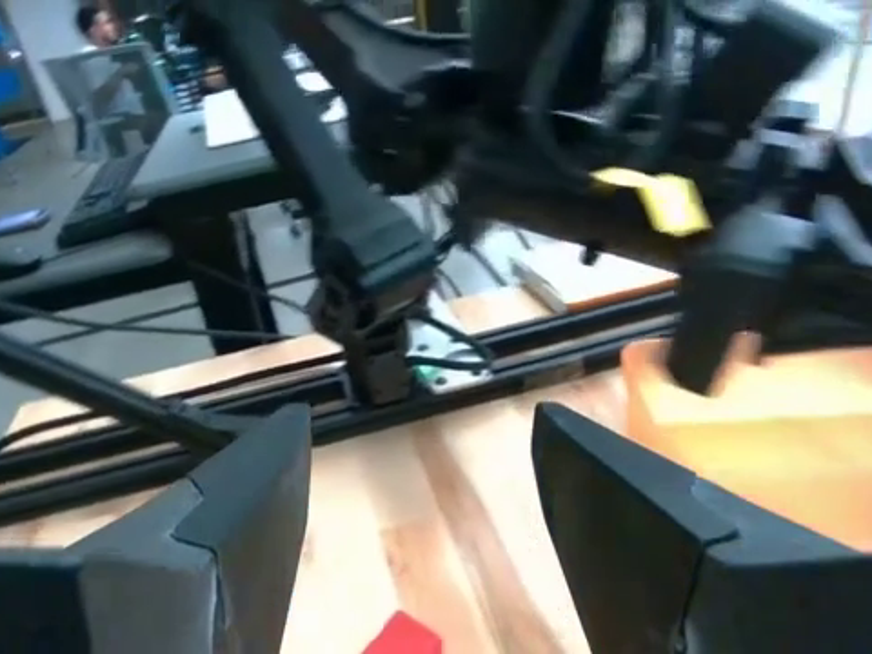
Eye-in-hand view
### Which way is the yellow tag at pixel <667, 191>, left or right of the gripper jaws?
Right

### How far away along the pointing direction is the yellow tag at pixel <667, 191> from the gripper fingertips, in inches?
5.8 inches

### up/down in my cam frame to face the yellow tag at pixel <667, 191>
Up

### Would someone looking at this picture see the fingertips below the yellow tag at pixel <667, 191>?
Yes

